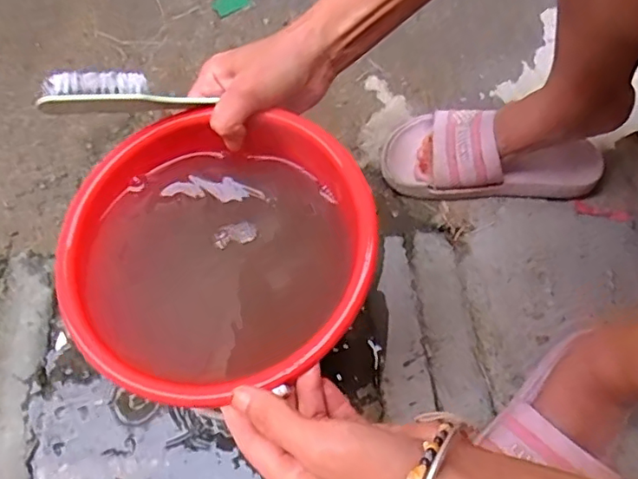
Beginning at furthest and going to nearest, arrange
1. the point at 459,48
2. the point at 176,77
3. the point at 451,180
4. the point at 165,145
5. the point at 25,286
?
the point at 459,48 → the point at 176,77 → the point at 451,180 → the point at 25,286 → the point at 165,145

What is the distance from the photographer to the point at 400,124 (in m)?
0.644

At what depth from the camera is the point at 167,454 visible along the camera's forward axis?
1.552 ft

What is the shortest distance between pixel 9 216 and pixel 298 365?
0.412 m

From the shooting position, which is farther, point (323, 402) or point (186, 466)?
point (186, 466)

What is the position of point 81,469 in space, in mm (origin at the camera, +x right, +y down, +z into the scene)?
(-198, 192, 463)

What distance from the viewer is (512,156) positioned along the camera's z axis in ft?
1.884

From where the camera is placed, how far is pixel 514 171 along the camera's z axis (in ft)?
1.956

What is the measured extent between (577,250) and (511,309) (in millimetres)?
108

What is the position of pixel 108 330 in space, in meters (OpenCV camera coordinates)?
(-0.141, 0.061, 0.372)

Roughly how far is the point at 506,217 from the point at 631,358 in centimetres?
25.9

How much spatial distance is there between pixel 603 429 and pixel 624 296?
16.9 cm

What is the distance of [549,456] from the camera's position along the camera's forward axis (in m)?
0.425

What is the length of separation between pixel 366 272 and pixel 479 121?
314 mm

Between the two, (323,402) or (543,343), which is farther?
(543,343)

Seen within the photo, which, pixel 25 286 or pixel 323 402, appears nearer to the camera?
pixel 323 402

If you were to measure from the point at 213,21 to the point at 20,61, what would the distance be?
0.776 ft

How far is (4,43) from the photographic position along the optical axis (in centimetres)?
67.3

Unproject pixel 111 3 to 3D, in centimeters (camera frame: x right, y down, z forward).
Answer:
(-26.4, -29.9, 70.4)

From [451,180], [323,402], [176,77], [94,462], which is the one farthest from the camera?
[176,77]

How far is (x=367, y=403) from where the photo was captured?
19.75 inches

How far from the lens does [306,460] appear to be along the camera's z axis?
0.252m

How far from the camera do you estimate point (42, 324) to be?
0.519m
